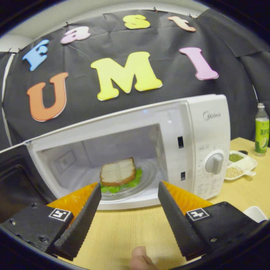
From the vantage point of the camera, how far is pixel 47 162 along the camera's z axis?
0.22 metres

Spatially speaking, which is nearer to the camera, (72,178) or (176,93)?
(72,178)

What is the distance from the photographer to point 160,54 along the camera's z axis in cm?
53.5

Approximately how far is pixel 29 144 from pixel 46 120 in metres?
0.47

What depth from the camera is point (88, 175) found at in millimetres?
383

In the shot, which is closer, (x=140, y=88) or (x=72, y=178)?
(x=72, y=178)

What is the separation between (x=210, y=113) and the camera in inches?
6.29

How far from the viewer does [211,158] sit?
0.17 metres

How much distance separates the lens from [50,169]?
22.5cm

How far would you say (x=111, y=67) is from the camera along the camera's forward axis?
0.56m

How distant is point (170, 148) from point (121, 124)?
10.0 centimetres

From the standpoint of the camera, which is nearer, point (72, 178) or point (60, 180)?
point (60, 180)

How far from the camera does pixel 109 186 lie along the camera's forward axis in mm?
326

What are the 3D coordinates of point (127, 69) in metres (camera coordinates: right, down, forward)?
(-0.032, -0.401, 0.558)

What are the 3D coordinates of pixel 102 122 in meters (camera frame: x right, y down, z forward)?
(-0.053, -0.022, 0.187)

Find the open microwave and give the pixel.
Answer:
[147,149]

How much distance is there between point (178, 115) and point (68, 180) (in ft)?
1.12

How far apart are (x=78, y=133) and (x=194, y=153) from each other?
7.91 inches
